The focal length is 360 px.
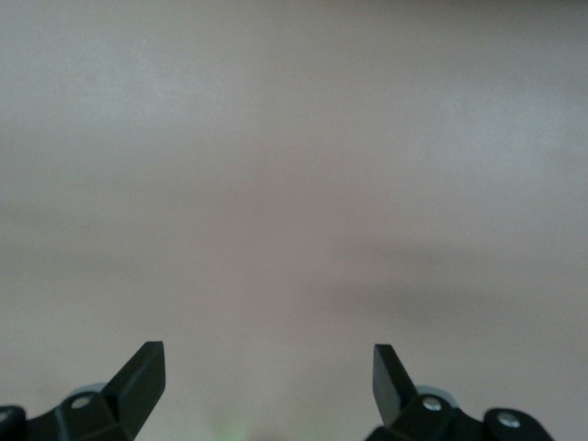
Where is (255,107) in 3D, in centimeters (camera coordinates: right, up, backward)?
(-6.4, 17.9, -55.8)

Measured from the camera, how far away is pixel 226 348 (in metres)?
0.64

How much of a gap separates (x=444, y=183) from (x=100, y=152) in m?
0.56

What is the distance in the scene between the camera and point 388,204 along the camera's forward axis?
592 mm

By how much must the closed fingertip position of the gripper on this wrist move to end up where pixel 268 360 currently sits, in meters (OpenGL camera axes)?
(-0.039, -0.192, -0.479)

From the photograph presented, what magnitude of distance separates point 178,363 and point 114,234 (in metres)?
0.26

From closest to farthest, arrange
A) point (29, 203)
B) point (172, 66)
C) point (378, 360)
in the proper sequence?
point (378, 360) < point (172, 66) < point (29, 203)

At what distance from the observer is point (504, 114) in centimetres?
56.8

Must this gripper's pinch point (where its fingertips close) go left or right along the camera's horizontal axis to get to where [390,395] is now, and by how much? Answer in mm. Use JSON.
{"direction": "right", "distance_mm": 43}

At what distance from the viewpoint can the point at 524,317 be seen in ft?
2.09

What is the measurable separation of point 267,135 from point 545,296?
56.4 cm

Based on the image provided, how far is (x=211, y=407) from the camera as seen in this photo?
0.66m

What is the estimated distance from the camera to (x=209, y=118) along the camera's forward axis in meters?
0.56

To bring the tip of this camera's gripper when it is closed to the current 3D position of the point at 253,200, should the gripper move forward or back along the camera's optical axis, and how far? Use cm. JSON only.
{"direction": "forward", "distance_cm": 42.2}

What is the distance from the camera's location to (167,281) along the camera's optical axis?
0.61 m

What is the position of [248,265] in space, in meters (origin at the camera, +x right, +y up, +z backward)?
(-0.082, -0.075, -0.607)

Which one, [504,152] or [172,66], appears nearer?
[172,66]

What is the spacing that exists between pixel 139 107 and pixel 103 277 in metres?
0.29

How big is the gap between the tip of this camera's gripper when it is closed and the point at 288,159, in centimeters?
44.1

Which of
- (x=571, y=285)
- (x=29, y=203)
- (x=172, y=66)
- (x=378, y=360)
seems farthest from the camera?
(x=571, y=285)

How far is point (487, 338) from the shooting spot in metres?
0.64

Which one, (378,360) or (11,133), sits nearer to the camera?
(378,360)

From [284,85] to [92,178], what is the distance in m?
0.34

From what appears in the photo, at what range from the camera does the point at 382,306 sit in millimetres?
627

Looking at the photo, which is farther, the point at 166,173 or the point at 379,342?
the point at 379,342

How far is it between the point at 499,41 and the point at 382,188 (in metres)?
0.29

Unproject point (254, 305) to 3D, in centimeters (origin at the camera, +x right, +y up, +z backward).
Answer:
(-7.2, -14.6, -62.2)
